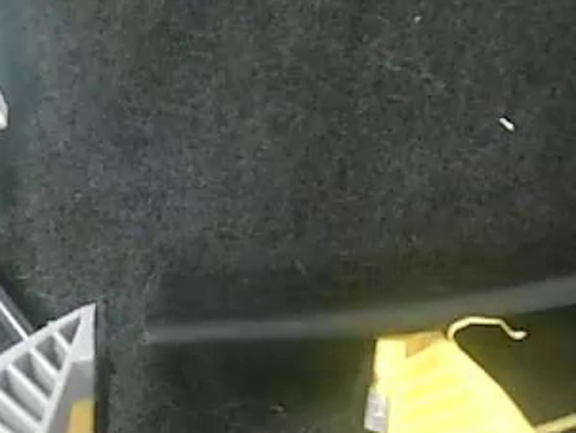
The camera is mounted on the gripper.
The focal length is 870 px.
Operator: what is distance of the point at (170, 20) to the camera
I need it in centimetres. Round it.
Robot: 13cm
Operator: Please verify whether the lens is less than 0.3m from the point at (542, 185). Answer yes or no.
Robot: yes
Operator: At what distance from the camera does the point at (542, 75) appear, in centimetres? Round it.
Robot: 13cm
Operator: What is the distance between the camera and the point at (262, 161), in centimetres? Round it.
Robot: 13cm
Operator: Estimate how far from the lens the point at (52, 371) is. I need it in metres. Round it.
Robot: 0.11m
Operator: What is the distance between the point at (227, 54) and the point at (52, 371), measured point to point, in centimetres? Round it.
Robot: 5cm
